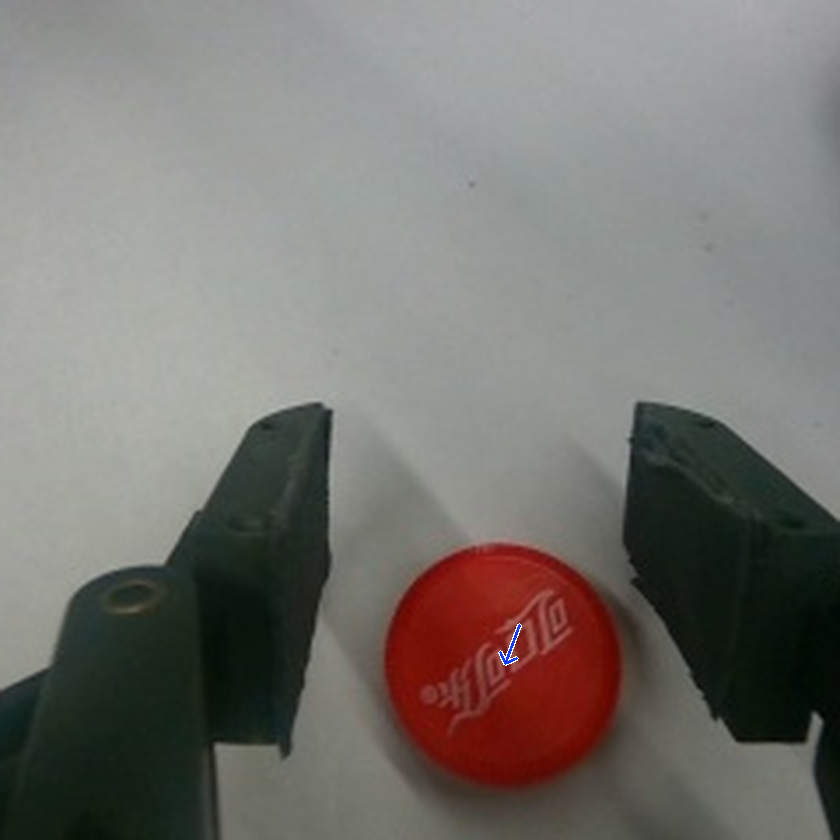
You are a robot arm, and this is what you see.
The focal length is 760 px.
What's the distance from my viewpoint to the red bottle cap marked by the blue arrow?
9.7 cm
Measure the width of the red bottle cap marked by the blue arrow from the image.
3.0 cm
